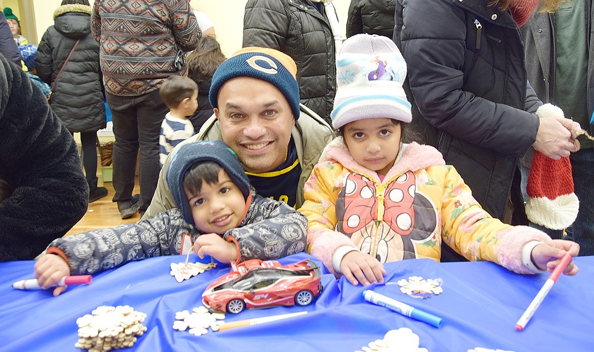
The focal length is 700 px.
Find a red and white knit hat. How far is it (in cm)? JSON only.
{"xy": [550, 185], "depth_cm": 159.0}
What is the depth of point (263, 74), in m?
1.465
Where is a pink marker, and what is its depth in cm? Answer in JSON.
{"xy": [60, 283], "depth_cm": 118.8}
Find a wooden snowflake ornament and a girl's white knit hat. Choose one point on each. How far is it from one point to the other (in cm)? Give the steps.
Wooden snowflake ornament: at (396, 342), depth ≈ 99.2 cm
Girl's white knit hat: at (369, 81), depth ≈ 142.6 cm
Difference in the image plane ≈ 43.0 cm
Depth difference = 142.6 - 99.2 = 43.4 cm
Straight-line distance = √(difference in the image plane² + depth difference²) = √(43.0² + 43.4²) = 61.1 cm
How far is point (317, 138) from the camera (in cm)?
166.4
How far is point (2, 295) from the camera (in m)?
1.186
